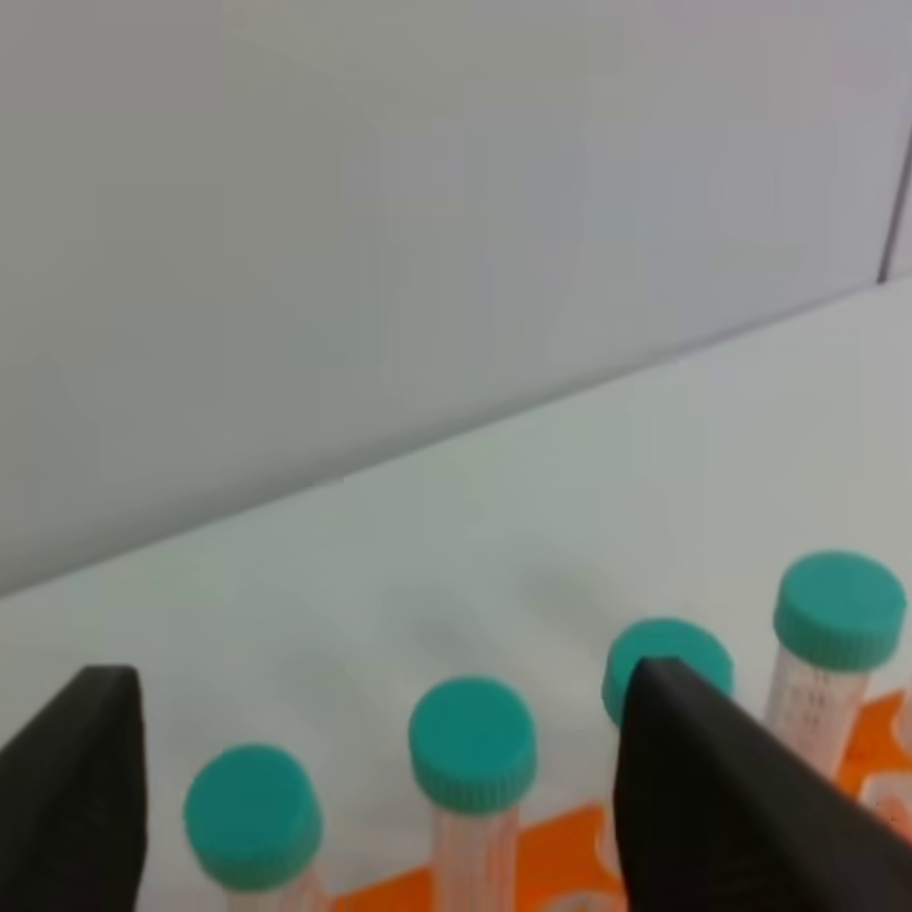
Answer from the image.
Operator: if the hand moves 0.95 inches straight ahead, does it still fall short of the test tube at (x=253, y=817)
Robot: Yes
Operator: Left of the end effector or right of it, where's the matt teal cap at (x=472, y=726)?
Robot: Right
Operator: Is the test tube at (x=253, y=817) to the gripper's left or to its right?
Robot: Left
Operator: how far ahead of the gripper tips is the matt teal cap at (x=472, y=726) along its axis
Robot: 4.4 centimetres
